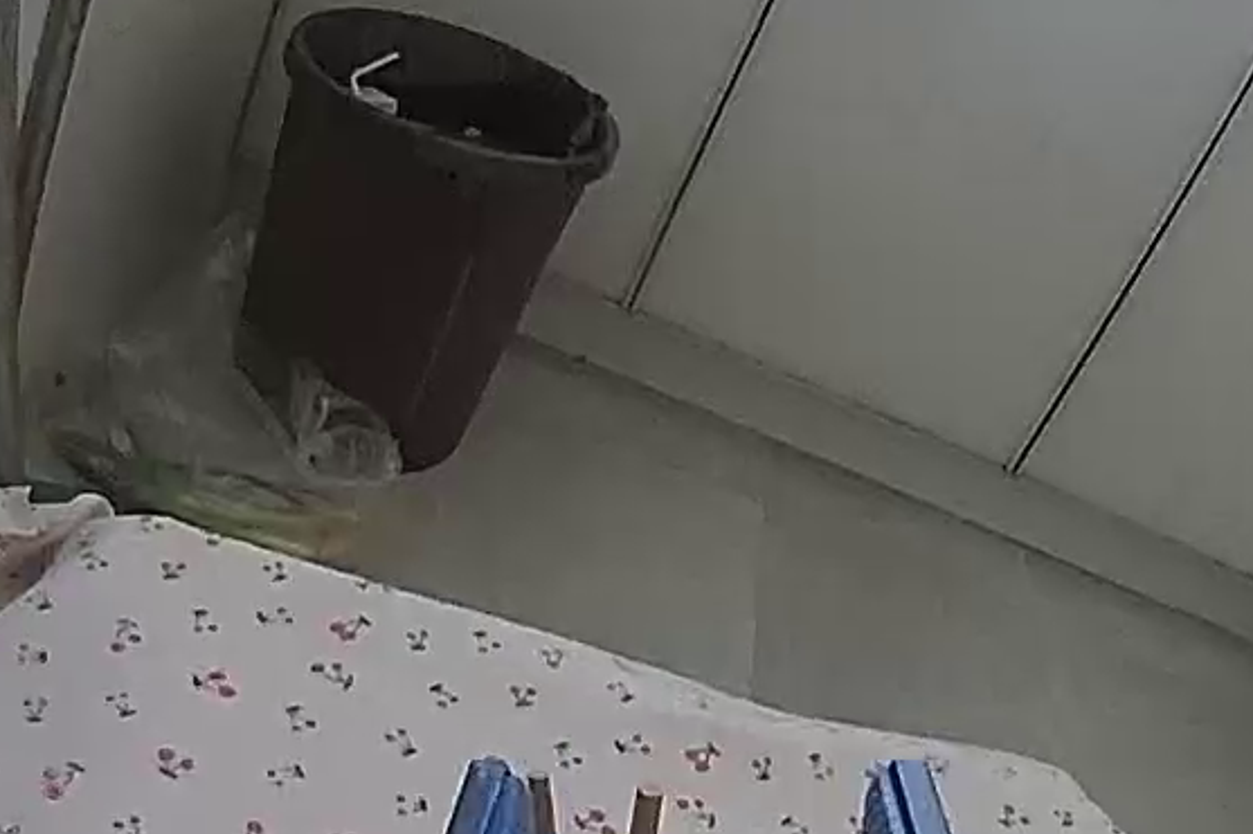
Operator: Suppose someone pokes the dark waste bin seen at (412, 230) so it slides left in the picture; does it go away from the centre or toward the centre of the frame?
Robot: away from the centre
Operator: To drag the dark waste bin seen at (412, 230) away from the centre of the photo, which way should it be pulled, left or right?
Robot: left
